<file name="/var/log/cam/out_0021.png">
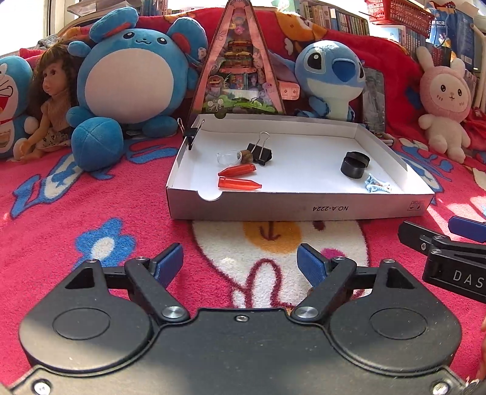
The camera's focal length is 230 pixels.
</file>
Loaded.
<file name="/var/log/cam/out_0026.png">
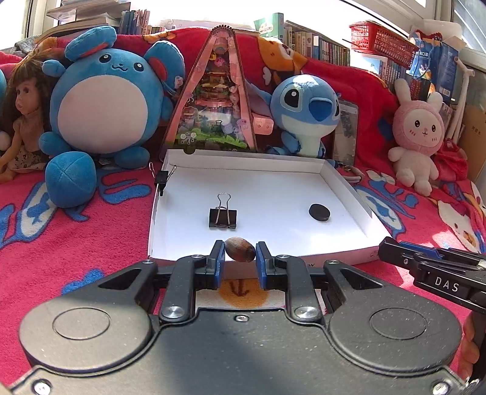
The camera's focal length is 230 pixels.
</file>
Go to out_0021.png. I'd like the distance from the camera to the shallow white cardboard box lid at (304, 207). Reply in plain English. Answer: 198 mm, roughly.
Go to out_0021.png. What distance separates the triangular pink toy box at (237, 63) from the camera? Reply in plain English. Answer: Close to 347 mm.
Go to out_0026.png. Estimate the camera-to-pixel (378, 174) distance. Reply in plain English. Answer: Roughly 507 mm from the viewpoint.
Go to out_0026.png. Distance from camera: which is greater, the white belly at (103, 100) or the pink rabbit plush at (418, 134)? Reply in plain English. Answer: The pink rabbit plush, I'd say.
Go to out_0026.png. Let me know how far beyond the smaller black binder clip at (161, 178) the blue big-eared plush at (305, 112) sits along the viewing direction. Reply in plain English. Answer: The blue big-eared plush at (305, 112) sits 91 mm further back.
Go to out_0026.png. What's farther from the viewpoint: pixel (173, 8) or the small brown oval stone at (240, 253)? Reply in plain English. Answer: Pixel (173, 8), I'd say.
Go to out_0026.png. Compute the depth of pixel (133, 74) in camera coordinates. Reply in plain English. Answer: I'd say 284 mm.
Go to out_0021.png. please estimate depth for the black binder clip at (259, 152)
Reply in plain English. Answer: Roughly 291 mm.
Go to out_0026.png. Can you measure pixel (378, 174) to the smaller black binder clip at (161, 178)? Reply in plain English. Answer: Just about 508 mm.
